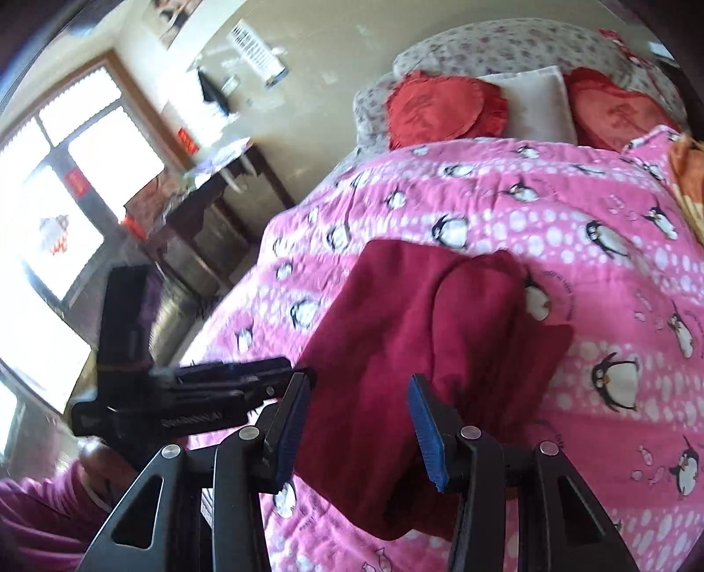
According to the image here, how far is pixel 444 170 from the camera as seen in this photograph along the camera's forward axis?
1.199 feet

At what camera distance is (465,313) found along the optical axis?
0.603 ft

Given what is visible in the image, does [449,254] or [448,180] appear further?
[448,180]

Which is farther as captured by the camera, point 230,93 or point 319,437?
point 230,93

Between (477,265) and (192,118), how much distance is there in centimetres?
238.4

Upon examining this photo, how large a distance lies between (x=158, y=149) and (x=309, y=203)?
7.228ft

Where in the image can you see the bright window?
[66, 185]

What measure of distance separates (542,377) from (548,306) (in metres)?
0.091

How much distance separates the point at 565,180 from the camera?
0.223 meters

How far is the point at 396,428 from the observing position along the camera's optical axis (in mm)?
159

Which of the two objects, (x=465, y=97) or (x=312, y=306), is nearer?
(x=312, y=306)

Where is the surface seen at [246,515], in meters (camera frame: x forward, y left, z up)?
(0.046, 0.025, -0.046)

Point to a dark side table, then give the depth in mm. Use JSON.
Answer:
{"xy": [192, 210], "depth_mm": 1282}

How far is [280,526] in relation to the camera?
20.0 cm

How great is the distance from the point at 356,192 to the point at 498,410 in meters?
0.415

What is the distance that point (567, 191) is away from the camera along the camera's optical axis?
0.220 metres

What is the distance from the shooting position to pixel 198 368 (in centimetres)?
19.7

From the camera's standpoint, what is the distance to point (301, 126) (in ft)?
4.311

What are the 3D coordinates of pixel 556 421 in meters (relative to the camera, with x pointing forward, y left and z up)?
(0.153, -0.155, -0.084)
